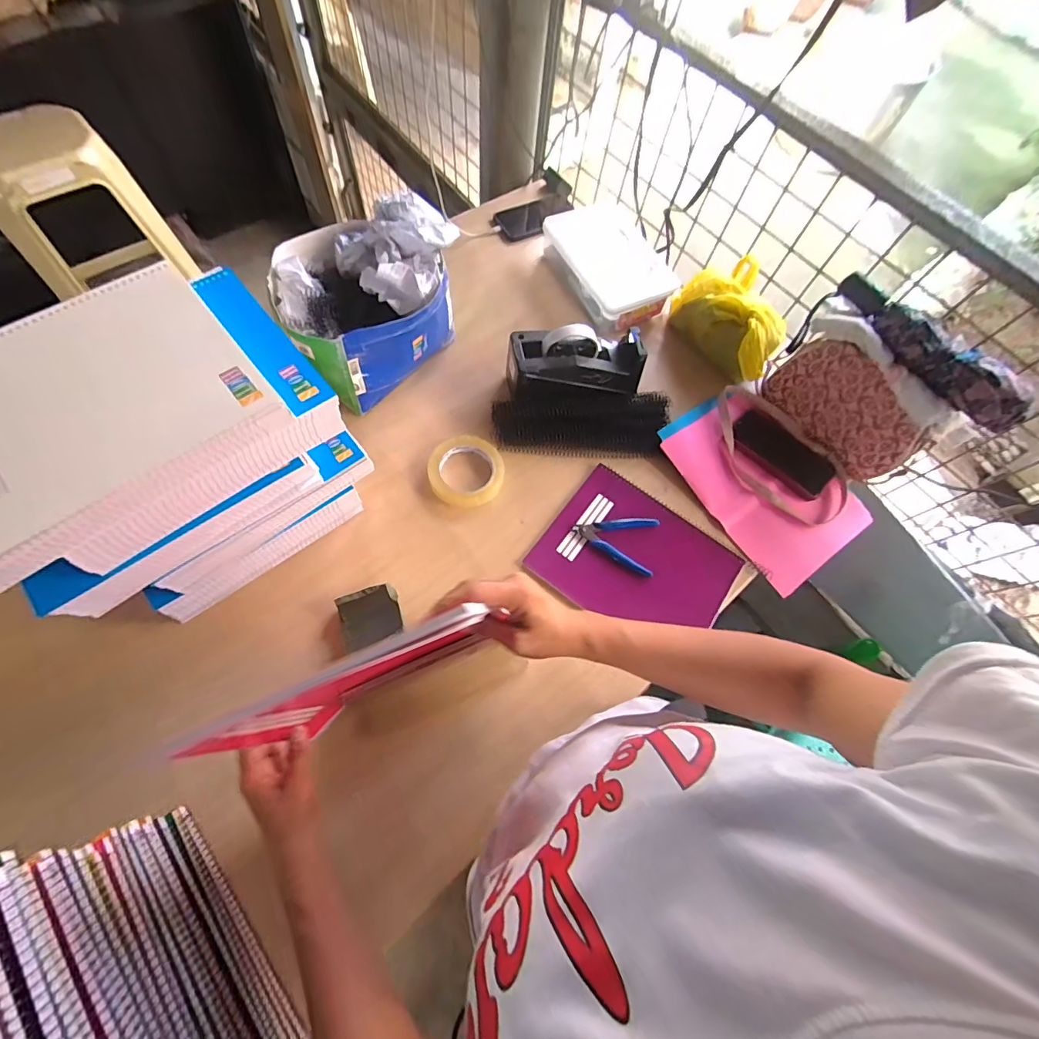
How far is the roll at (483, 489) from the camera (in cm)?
64.5
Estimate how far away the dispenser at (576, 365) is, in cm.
68.2
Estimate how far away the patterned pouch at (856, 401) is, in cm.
66.2
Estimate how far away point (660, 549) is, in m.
0.614
